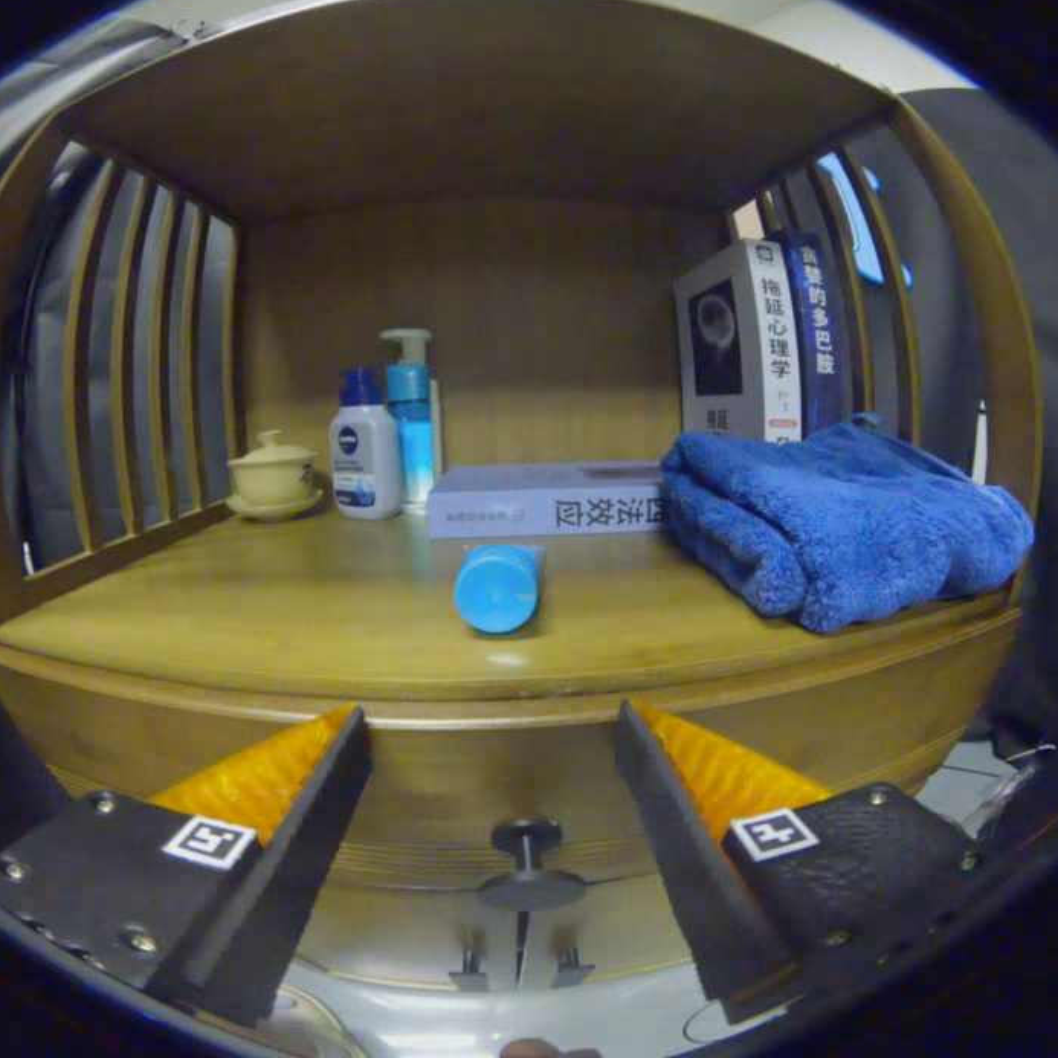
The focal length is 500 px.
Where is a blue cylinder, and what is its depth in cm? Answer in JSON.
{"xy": [498, 588], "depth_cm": 17.7}
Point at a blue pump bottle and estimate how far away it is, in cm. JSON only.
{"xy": [411, 414], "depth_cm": 40.1}
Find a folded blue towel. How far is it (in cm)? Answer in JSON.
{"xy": [837, 527], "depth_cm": 15.4}
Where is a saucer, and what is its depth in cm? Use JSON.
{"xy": [275, 512], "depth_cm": 39.2}
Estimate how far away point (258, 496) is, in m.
0.389
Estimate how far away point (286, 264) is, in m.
0.423
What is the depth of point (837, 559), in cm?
15.0
